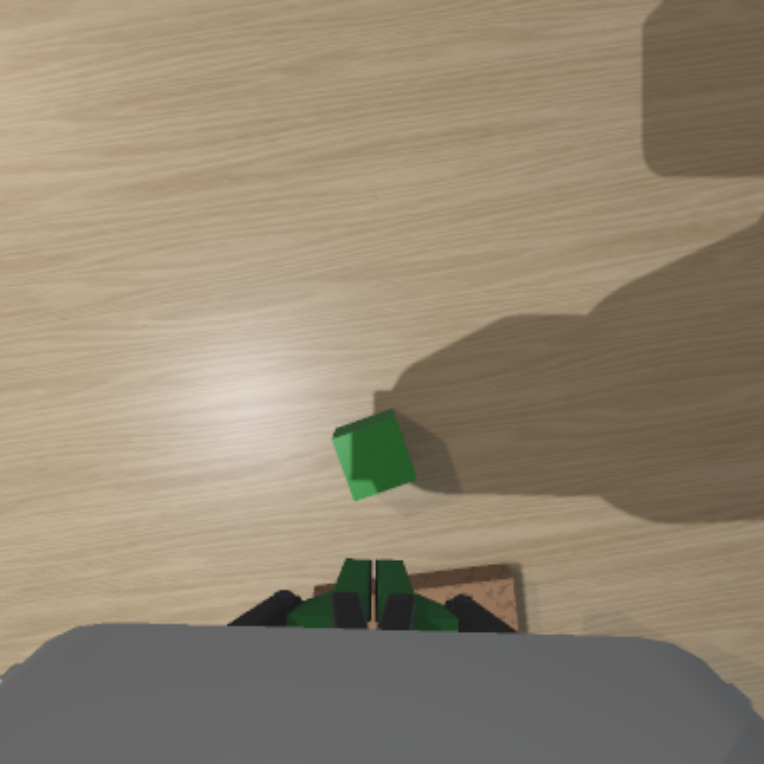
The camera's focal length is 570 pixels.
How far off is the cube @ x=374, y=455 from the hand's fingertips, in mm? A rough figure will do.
99 millimeters.
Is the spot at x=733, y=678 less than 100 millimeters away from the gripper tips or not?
No.
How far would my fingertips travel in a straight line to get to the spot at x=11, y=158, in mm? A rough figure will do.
271 millimeters.
